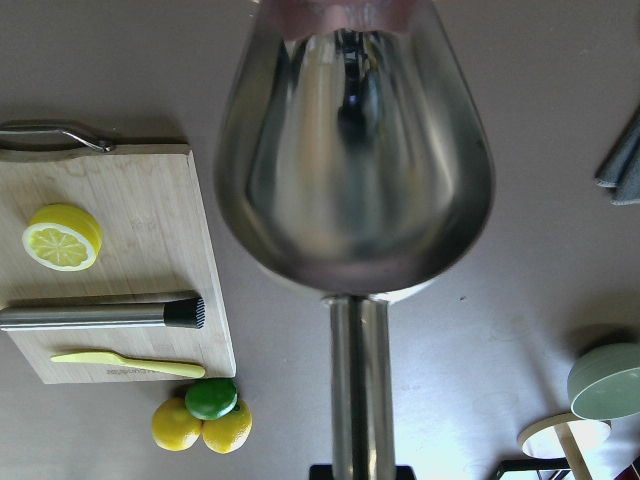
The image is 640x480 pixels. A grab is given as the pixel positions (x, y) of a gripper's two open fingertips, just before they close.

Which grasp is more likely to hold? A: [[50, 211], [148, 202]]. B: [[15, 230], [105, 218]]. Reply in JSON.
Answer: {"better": "B", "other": "finger_hits_object"}

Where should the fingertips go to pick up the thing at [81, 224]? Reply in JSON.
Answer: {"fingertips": [[19, 213], [112, 253]]}

